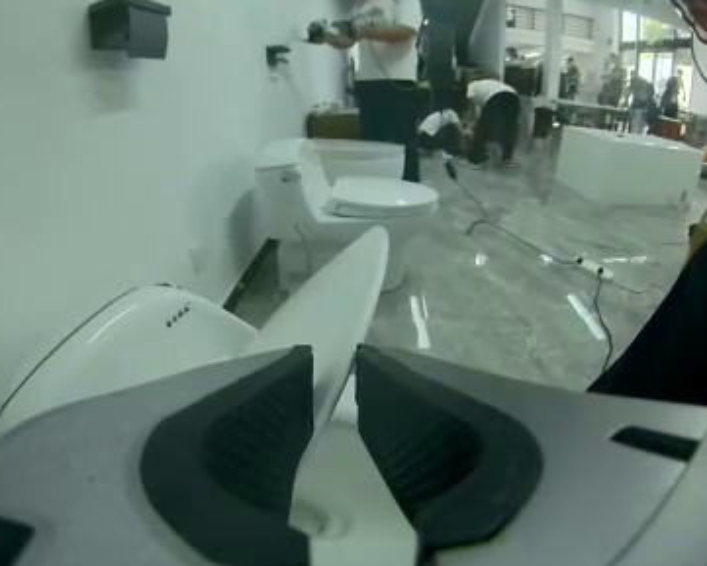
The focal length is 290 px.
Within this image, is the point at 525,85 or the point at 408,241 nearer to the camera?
the point at 408,241

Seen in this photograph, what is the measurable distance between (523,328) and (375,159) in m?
1.249

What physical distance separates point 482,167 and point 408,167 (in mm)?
1561

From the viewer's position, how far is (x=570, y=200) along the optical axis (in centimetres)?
227.1

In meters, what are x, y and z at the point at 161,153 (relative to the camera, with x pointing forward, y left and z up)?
(0.659, 0.530, 0.332)

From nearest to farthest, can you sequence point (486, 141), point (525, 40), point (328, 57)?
point (328, 57), point (486, 141), point (525, 40)

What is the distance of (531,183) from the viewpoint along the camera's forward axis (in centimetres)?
264.6

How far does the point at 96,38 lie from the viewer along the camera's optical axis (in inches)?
13.20

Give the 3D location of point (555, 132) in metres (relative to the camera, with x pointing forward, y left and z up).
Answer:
(3.673, -3.149, 2.098)

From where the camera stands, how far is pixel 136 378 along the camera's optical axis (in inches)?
13.61

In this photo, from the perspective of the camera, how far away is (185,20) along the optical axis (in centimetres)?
57.9

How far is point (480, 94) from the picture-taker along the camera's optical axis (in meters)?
2.742

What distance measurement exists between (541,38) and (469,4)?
1359mm

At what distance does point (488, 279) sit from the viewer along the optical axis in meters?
1.433

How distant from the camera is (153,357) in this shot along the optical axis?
37.2 centimetres

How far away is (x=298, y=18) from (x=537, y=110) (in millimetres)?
3863

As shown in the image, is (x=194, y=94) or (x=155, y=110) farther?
(x=194, y=94)

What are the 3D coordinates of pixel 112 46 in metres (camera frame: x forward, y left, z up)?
(0.363, 0.502, 0.458)

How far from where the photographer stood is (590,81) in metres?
3.449

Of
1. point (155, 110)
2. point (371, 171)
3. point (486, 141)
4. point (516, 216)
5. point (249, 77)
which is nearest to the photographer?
point (155, 110)

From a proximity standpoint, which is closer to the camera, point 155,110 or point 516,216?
point 155,110

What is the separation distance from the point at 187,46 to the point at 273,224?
69.4 cm

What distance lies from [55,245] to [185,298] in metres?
0.309
